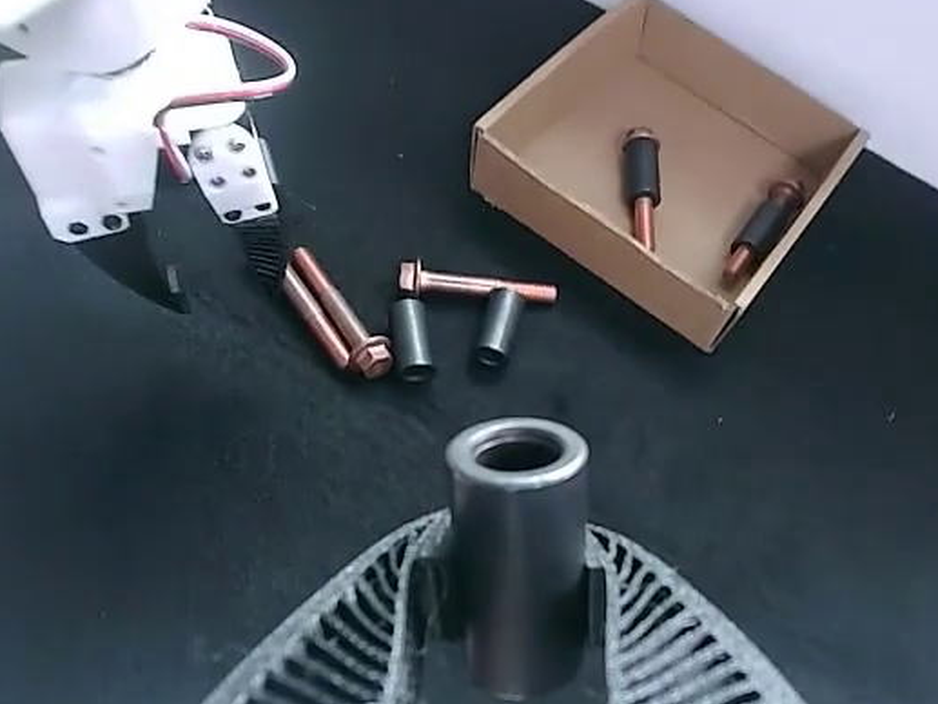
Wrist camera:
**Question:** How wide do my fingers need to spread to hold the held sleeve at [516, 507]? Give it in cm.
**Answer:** Best guess: 2.1 cm.

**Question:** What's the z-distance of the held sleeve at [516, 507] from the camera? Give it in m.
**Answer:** 0.112 m, roughly.

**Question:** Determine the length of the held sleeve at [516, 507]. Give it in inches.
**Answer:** Roughly 1.7 in at its longest.

